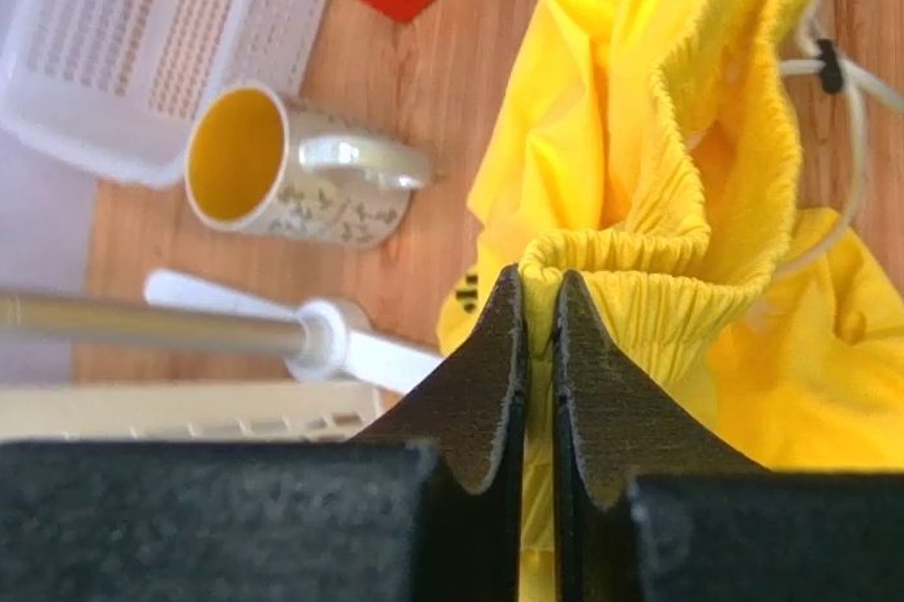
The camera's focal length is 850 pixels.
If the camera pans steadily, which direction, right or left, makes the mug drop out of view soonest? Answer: right
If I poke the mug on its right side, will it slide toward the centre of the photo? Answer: no
